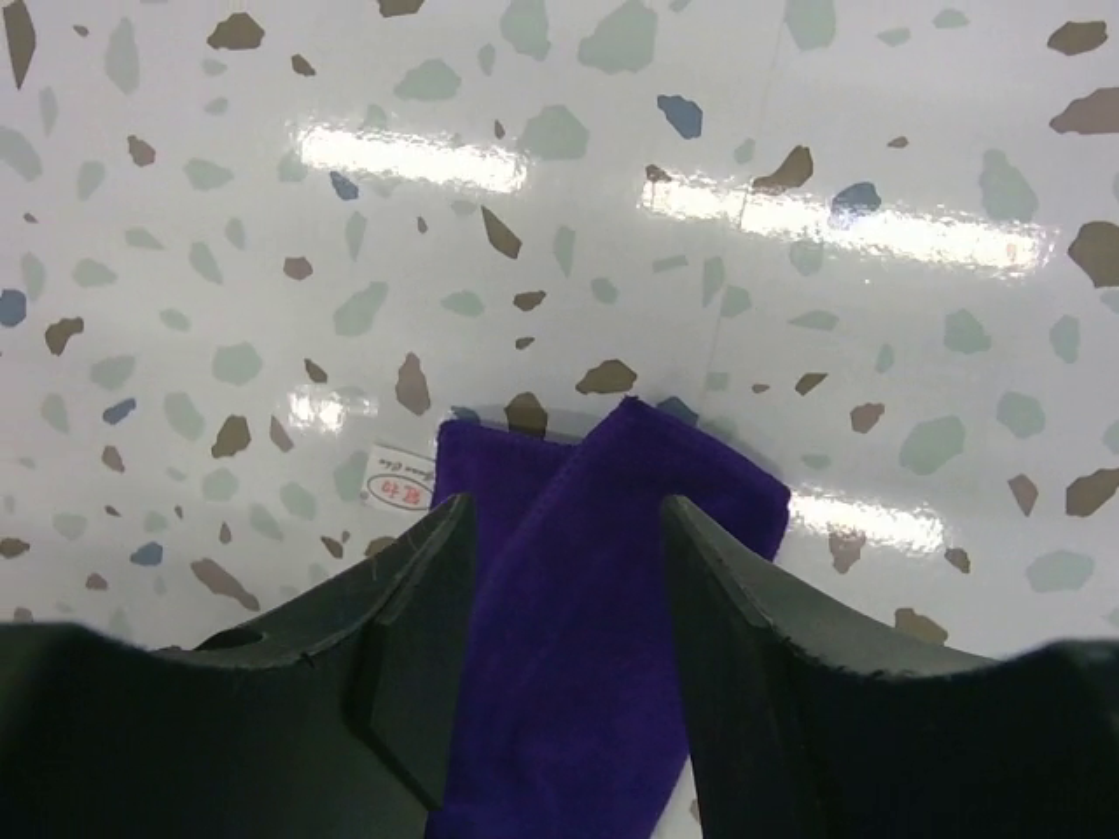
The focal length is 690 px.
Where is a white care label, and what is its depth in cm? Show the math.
Pixel: (397, 476)
Edge pixels: (365, 472), (432, 488)
Size in pixels = sqrt((432 - 365)^2 + (488 - 472)^2) = 69 px
Real size: about 2.5 cm
Distance = focal length * real size / size in pixels = 690 * 2.5 / 69 = 25.0 cm
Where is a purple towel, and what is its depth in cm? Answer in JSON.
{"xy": [569, 750], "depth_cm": 23.8}
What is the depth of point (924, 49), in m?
0.19
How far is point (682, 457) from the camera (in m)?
0.21
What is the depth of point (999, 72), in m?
0.19
